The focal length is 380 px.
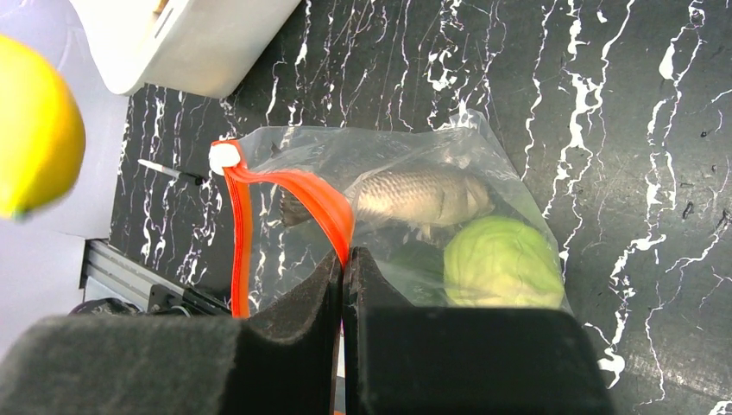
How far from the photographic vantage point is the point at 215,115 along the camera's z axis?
1.769 feet

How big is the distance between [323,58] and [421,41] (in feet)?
0.411

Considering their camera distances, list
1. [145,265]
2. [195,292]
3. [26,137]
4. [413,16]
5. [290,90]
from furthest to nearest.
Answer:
1. [145,265]
2. [195,292]
3. [290,90]
4. [413,16]
5. [26,137]

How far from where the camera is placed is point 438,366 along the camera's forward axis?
0.107ft

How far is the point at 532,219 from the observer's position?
1.080 feet

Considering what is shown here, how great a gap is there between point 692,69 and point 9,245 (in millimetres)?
900

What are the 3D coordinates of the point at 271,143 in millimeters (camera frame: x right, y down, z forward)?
(-123, -88, 484)

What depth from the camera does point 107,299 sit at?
1.565ft

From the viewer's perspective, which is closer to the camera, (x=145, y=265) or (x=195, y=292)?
(x=195, y=292)

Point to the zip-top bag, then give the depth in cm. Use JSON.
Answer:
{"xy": [380, 150], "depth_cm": 40.7}

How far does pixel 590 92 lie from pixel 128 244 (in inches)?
27.67

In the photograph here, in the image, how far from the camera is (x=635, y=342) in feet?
0.947

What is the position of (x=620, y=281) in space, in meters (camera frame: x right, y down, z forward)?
(0.202, 0.056, 0.295)

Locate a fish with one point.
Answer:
[423, 198]

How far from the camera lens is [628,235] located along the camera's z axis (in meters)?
0.293

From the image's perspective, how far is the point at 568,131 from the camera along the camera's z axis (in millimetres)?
316

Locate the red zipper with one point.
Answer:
(294,186)

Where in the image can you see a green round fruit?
(502, 264)

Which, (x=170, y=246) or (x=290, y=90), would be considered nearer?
(x=290, y=90)

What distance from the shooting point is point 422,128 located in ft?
1.254

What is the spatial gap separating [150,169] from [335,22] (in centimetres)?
39.7
